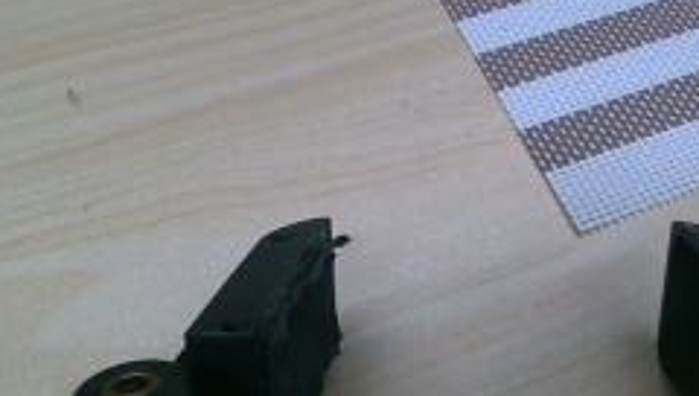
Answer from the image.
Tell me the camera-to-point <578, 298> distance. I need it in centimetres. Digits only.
10.6
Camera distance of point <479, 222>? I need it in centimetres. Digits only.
11.7
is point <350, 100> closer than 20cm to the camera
yes
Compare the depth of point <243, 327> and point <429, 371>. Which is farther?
point <429, 371>
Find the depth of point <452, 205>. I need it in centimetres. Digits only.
12.0
